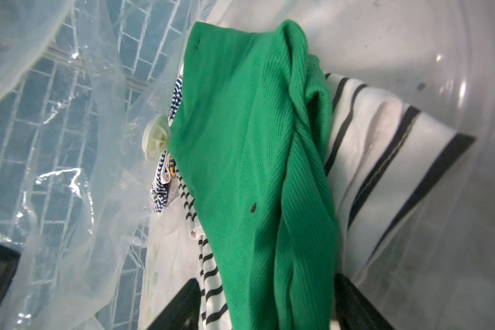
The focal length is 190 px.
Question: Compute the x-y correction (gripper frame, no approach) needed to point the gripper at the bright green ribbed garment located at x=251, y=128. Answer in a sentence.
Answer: Shift 1.0 centimeters to the left and 5.6 centimeters up.

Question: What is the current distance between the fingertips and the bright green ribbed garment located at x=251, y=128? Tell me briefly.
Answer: Looks like 8.8 centimeters.

